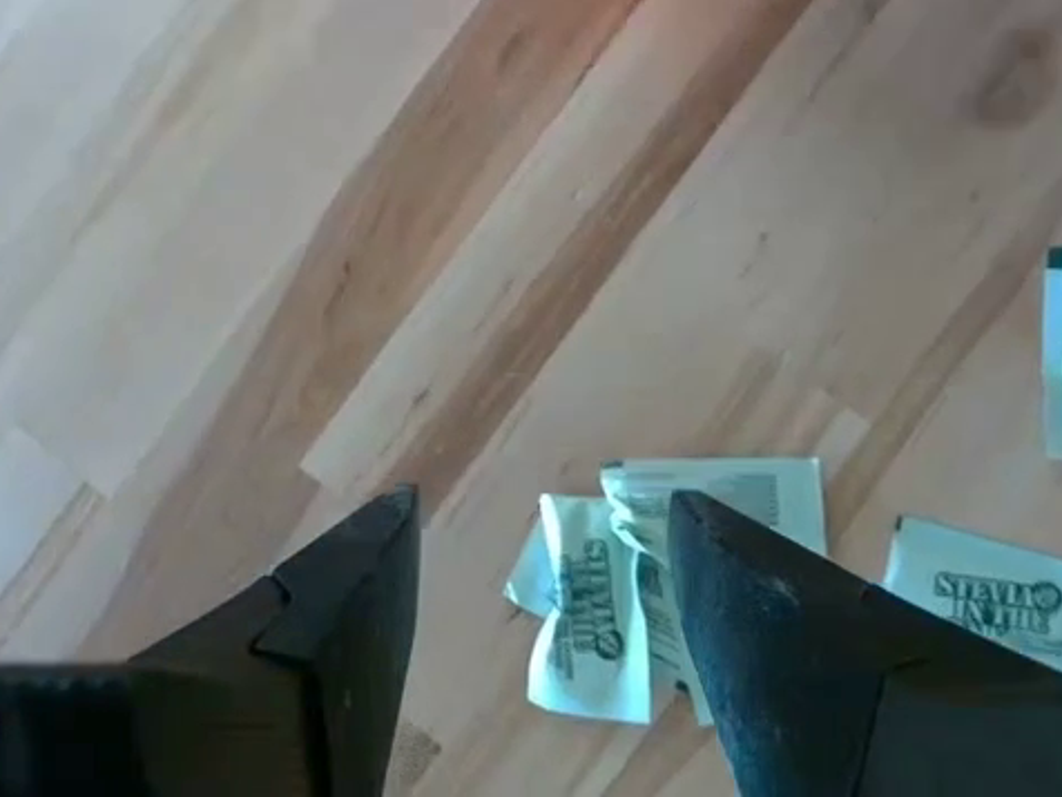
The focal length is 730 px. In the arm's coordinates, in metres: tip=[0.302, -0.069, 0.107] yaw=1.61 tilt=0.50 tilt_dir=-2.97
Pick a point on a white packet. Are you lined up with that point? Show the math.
White packet: at (1031, 599)
Going straight down, the gripper lands at: (552, 521)
Gap right in the picture ≈ 0.135 m
Gap up in the picture ≈ -0.022 m
Picture right, in the arm's axes = (cos(yaw), sin(yaw)) = (cos(1.61), sin(1.61)) = (-0.039, 0.999)
Picture up, in the arm's axes = (-sin(yaw), cos(yaw)) = (-0.999, -0.039)
Move = gap right × picture right + gap up × picture up = 0.135 × (-0.039, 0.999) + (-0.022) × (-0.999, -0.039) = (0.017, 0.136) m
New position = tip + move = (0.302, -0.069) + (0.017, 0.136) = (0.319, 0.067) m
Length of the move = √(0.017² + 0.136²) = 0.137 m
Lined up (within 0.02 m)? 0.137 ≥ 0.02, so no
